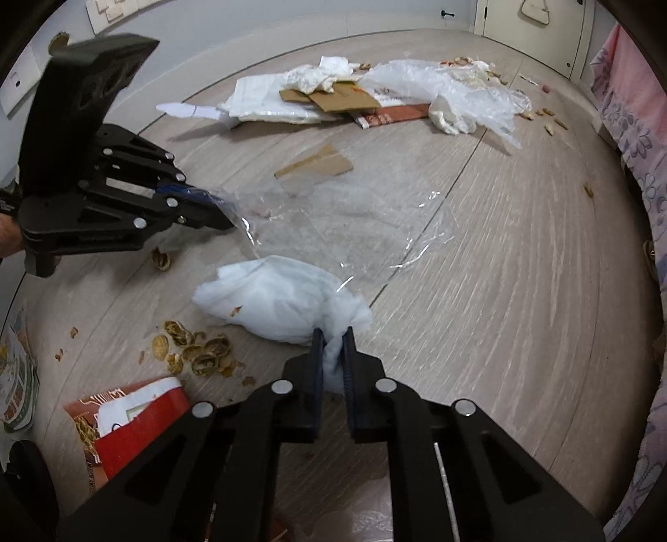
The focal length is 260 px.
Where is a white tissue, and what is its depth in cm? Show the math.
Position in the image: (279, 304)
Edge pixels: (270, 340), (315, 266)
Size in pixels = sqrt((315 - 270)^2 + (340 - 266)^2) = 87 px
Real size: about 4.8 cm
Depth = focal length * real size / size in pixels = 260 * 4.8 / 87 = 14.3 cm
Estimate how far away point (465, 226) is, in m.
0.16
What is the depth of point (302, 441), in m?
0.06
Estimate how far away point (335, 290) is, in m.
0.13
